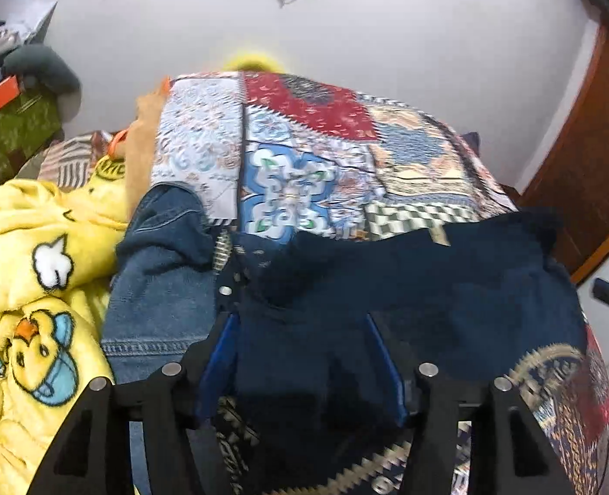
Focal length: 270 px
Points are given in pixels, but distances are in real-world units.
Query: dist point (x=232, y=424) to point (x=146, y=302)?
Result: Roughly 12.2 cm.
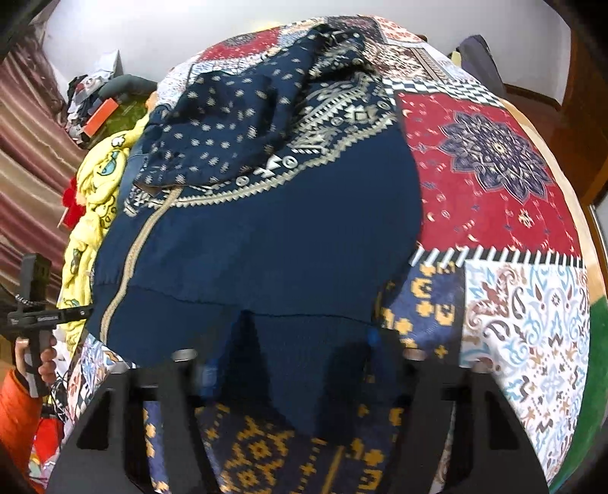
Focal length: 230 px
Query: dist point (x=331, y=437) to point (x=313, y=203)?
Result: Roughly 14.9 cm.
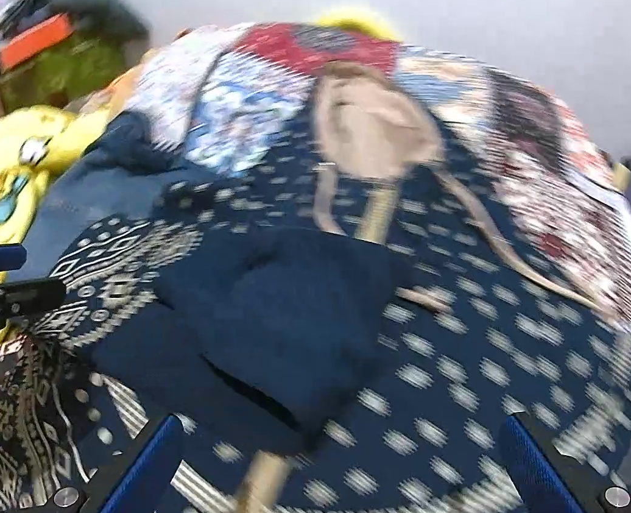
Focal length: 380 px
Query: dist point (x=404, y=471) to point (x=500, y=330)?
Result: Roughly 10.9 cm.
